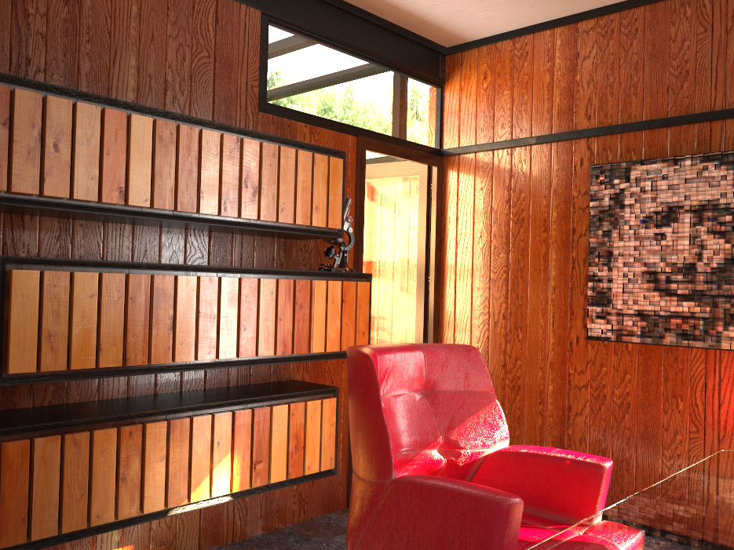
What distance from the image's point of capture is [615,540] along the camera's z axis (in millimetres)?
1431

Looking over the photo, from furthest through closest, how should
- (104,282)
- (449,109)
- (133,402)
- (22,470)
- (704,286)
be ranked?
(449,109)
(704,286)
(133,402)
(104,282)
(22,470)

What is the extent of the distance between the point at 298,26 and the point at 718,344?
2391 mm

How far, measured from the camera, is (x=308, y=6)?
335 centimetres

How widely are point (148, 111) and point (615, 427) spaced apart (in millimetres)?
2570

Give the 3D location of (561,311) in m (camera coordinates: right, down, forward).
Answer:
(1.01, 0.19, 3.62)

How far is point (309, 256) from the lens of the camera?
3374 mm

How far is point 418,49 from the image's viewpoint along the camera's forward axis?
3.98m

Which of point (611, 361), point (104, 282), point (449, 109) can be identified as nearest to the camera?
point (104, 282)

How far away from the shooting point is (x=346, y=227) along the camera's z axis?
3.26 metres

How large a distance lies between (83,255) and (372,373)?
1262 millimetres

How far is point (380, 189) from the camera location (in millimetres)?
4346

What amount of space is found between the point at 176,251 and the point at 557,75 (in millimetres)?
2191

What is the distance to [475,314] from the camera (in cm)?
398

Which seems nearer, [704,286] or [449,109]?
[704,286]

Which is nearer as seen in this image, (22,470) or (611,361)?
(22,470)

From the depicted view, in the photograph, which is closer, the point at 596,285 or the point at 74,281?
the point at 74,281

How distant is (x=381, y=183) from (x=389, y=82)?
0.70 m

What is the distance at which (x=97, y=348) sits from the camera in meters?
2.27

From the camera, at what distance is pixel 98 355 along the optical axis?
89.1 inches

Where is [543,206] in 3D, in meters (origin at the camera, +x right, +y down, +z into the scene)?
(0.94, -0.36, 3.71)

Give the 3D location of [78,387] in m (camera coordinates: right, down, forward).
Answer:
(-1.05, 0.41, 2.53)

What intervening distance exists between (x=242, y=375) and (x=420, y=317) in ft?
4.60
